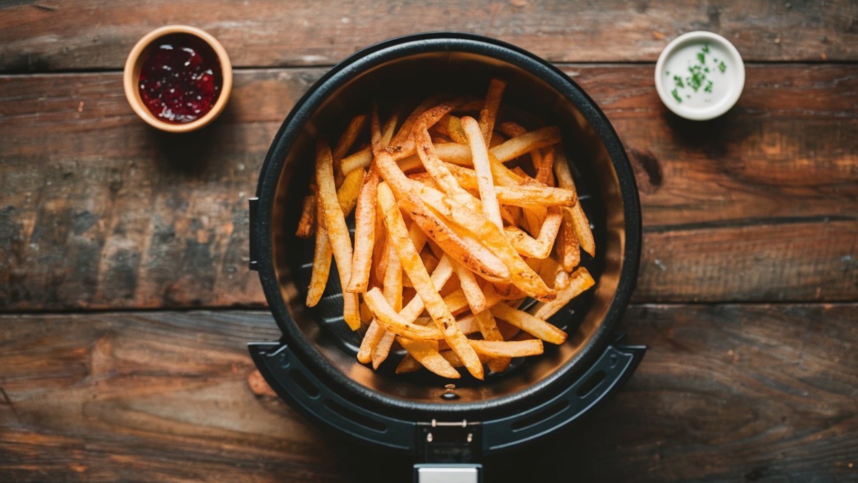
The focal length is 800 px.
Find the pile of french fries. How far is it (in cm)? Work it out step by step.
Position in the image: (448, 233)
Edges: (316, 143), (564, 334)
Size in the image = sqrt((564 - 316)^2 + (334 - 143)^2) = 313 px
Real size ≈ 18.2 cm
Distance = focal length * real size / size in the image = 800 * 18.2 / 313 = 46.5 cm
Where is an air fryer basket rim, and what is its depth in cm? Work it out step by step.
Position in the image: (377, 59)
Edges: (316, 83), (584, 365)
Size in the image = sqrt((584 - 316)^2 + (365 - 83)^2) = 389 px
Real size ≈ 21.6 cm
Distance = focal length * real size / size in the image = 800 * 21.6 / 389 = 44.4 cm
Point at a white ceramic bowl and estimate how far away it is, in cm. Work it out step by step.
Position in the image: (699, 76)
Edges: (658, 95), (741, 56)
Size in the image = sqrt((741 - 658)^2 + (95 - 56)^2) = 92 px
Real size ≈ 6.1 cm
Distance = focal length * real size / size in the image = 800 * 6.1 / 92 = 53.0 cm
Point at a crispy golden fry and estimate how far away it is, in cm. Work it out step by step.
Position in the image: (425, 283)
Edges: (379, 187), (476, 377)
Size in the image = sqrt((476 - 379)^2 + (377 - 187)^2) = 213 px
Real size ≈ 12.0 cm
Distance = focal length * real size / size in the image = 800 * 12.0 / 213 = 45.1 cm
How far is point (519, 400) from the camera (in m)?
0.449
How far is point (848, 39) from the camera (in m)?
0.556
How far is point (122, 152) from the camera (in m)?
0.555
